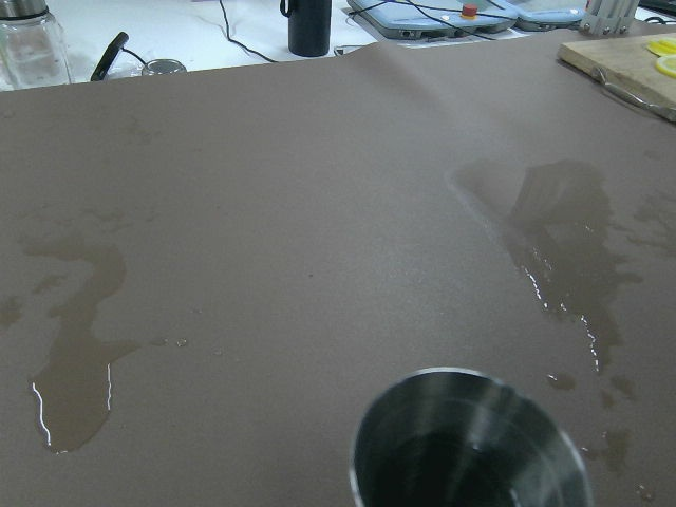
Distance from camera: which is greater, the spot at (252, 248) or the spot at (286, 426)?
the spot at (252, 248)

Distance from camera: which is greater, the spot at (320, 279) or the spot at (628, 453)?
the spot at (320, 279)

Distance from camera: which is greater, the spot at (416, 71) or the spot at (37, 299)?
the spot at (416, 71)

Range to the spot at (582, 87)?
0.542 metres

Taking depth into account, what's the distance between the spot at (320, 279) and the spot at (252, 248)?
0.050 metres

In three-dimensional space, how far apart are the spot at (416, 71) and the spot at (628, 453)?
0.434 metres

